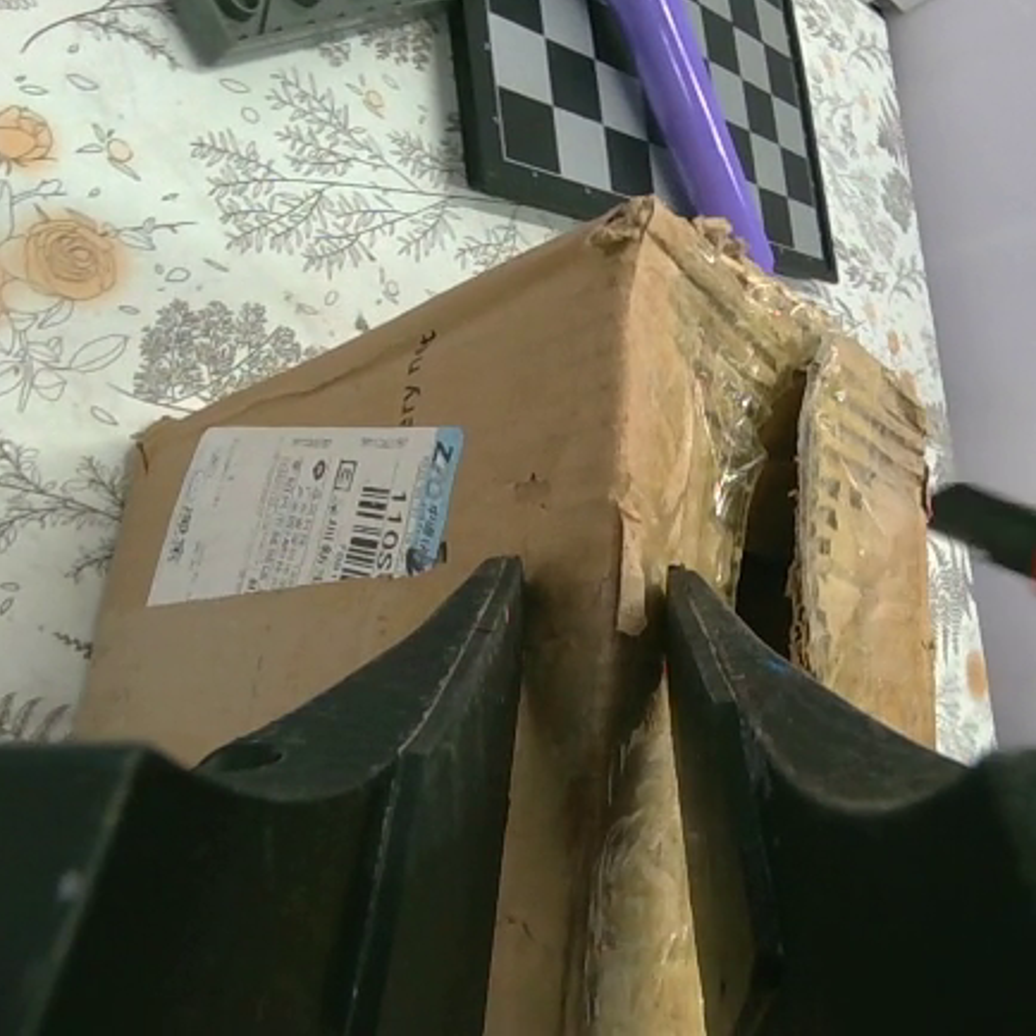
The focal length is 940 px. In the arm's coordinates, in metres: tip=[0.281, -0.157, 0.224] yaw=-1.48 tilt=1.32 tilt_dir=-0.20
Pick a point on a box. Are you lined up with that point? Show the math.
Box: at (660, 414)
Where the gripper would land if lowered straight down: (87, 668)
Gap right in the image ≈ 0.002 m
Gap up in the image ≈ 0.026 m
Image right, in the arm's axes = (cos(yaw), sin(yaw)) = (cos(-1.48), sin(-1.48)) = (0.091, -0.996)
Image up, in the arm's axes = (-sin(yaw), cos(yaw)) = (0.996, 0.091)
Move = gap right × image right + gap up × image up = 0.002 × (0.091, -0.996) + 0.026 × (0.996, 0.091) = (0.026, 0.000) m
Target = tip + move = (0.281, -0.157) + (0.026, 0.000) = (0.307, -0.157) m
Distance to move = √(0.026² + 0.000²) = 0.026 m
Lined up (within 0.02 m)? 0.026 ≥ 0.02, so no
